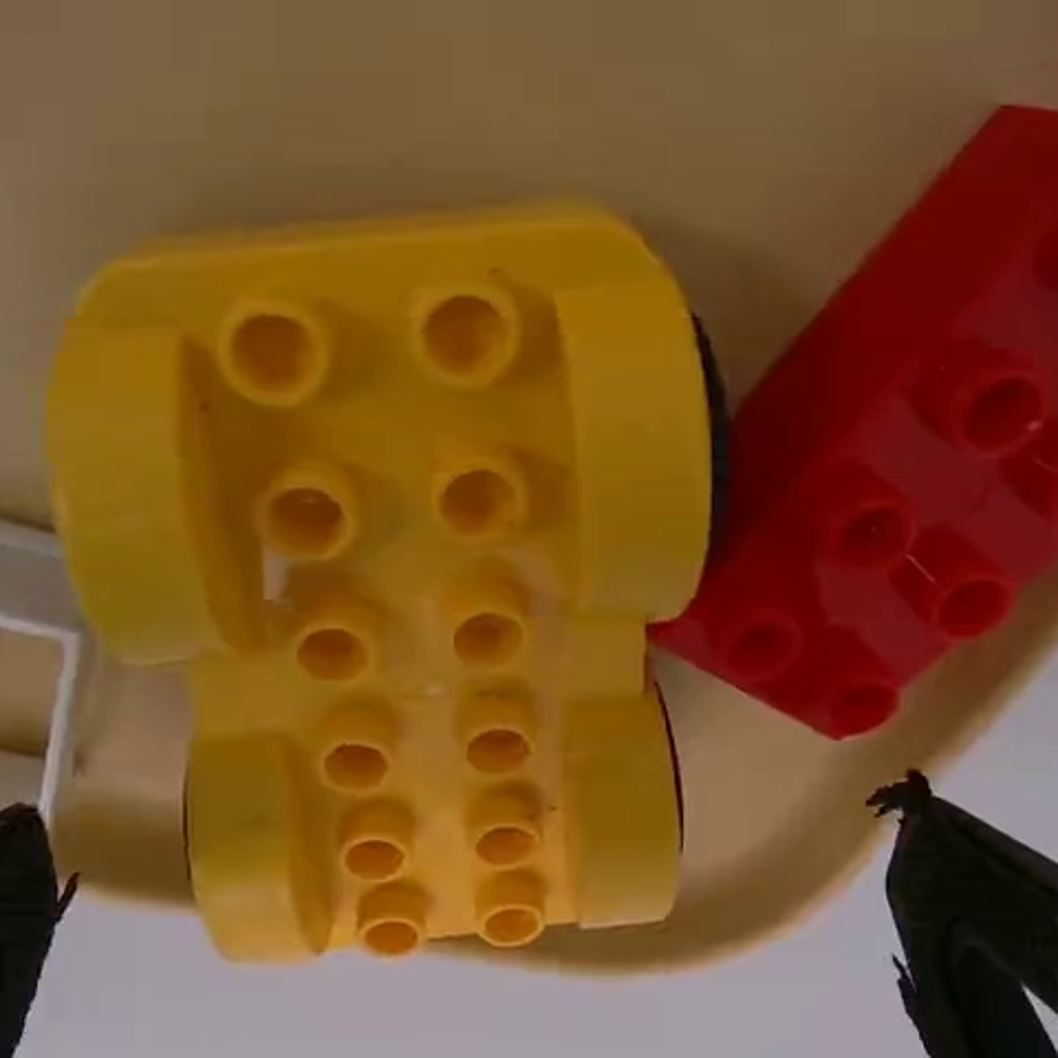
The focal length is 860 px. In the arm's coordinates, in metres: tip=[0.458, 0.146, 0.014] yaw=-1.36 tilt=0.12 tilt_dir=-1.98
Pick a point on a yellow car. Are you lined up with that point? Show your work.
Yellow car: at (400, 466)
Spot straight below the gripper: (471, 823)
Offset right in the image: about -0.006 m
Offset up in the image: about 0.044 m
Image right, in the arm's axes = (cos(yaw), sin(yaw)) = (cos(-1.36), sin(-1.36)) = (0.209, -0.978)
Image up, in the arm's axes = (-sin(yaw), cos(yaw)) = (0.978, 0.209)
Move = offset right * image right + offset up * image up = -0.006 * (0.209, -0.978) + 0.044 * (0.978, 0.209) = (0.042, 0.015) m
New position = tip + move = (0.458, 0.146) + (0.042, 0.015) = (0.500, 0.161) m
Distance to move = sqrt(0.042^2 + 0.015^2) = 0.045 m
Lined up (within 0.02 m)? 0.045 >= 0.02, so no
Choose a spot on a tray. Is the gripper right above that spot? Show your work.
Tray: at (366, 111)
Spot straight below the gripper: (471, 823)
Offset right in the image: about -0.007 m
Offset up in the image: about 0.072 m
Image right, in the arm's axes = (cos(yaw), sin(yaw)) = (cos(-1.36), sin(-1.36)) = (0.209, -0.978)
Image up, in the arm's axes = (-sin(yaw), cos(yaw)) = (0.978, 0.209)
Move = offset right * image right + offset up * image up = -0.007 * (0.209, -0.978) + 0.072 * (0.978, 0.209) = (0.069, 0.022) m
New position = tip + move = (0.458, 0.146) + (0.069, 0.022) = (0.527, 0.168) m
Distance to move = sqrt(0.069^2 + 0.022^2) = 0.072 m
Lined up (within 0.02 m)? 0.072 >= 0.02, so no
